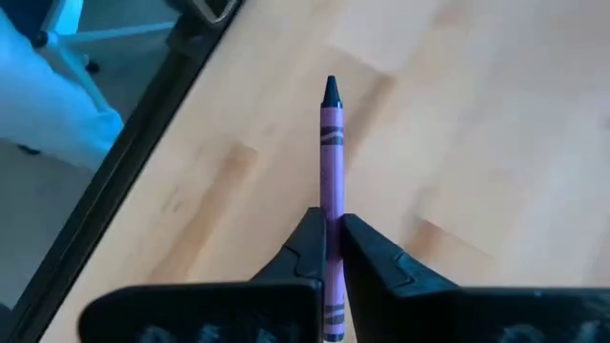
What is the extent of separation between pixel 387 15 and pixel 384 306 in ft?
0.50

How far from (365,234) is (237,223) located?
91 mm

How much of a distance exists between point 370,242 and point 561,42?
0.523ft

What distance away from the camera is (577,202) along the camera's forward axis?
0.489 feet

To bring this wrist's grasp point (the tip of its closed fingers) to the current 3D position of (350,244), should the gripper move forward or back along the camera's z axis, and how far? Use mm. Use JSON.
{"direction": "back", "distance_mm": 24}

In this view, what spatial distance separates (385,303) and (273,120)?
11.9cm

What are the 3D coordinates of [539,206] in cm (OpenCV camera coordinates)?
(11.2, 1.7, 15.0)

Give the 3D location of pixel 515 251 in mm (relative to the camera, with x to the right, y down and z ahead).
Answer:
(99, 39, 149)

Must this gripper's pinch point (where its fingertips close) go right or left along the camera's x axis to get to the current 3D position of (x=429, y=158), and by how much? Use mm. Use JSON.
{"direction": "right", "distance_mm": 49}

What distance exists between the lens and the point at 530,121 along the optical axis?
15.4 centimetres

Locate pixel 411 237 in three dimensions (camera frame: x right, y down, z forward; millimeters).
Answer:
(49, 33, 153)

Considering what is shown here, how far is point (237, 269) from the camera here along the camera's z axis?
0.16 m

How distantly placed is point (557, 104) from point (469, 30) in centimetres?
5.7

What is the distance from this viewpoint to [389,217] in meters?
0.15

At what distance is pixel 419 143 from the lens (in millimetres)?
157

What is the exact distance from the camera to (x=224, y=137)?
0.536 ft

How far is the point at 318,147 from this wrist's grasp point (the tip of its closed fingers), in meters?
0.06

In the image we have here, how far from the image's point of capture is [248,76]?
166 mm

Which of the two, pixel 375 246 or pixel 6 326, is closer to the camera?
pixel 375 246

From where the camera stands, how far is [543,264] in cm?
14.8

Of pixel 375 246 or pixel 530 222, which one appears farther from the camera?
pixel 530 222

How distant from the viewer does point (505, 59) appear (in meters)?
0.16

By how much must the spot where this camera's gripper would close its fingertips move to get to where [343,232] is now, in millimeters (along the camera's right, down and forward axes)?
(-1, -1, -17)

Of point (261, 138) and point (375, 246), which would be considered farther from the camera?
point (261, 138)

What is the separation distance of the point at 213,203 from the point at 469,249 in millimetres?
130
